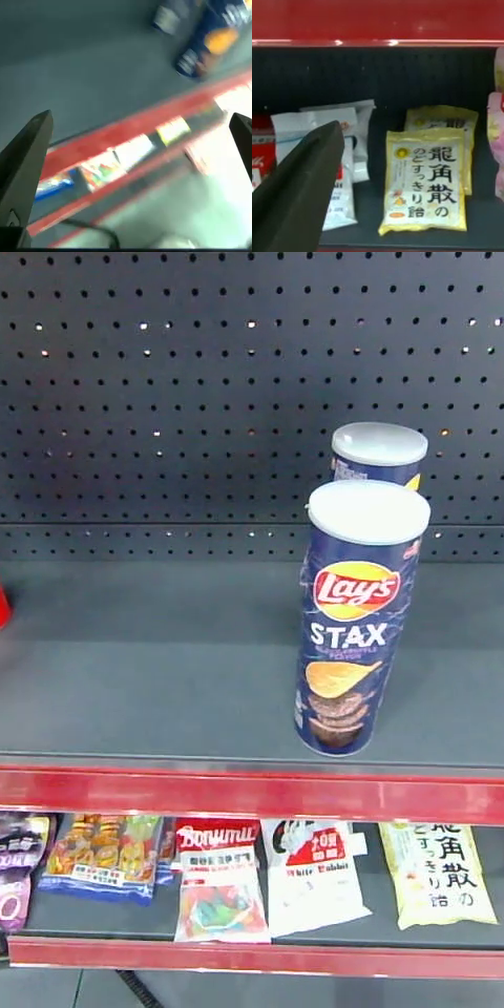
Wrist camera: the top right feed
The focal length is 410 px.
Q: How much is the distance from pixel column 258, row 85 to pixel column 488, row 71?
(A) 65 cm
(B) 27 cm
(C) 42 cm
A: C
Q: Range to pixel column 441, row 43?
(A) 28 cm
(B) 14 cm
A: A
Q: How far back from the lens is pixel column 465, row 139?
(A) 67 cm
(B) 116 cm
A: A
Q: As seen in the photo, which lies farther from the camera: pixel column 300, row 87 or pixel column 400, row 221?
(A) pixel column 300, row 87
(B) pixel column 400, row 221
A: A
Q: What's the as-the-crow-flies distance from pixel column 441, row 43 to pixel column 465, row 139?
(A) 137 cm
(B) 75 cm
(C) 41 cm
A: C
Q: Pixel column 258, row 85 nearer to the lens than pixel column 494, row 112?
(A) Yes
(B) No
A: B
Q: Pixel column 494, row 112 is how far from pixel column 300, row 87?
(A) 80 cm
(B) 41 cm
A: B
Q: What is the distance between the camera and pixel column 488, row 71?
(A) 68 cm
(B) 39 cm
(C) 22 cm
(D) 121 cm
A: A
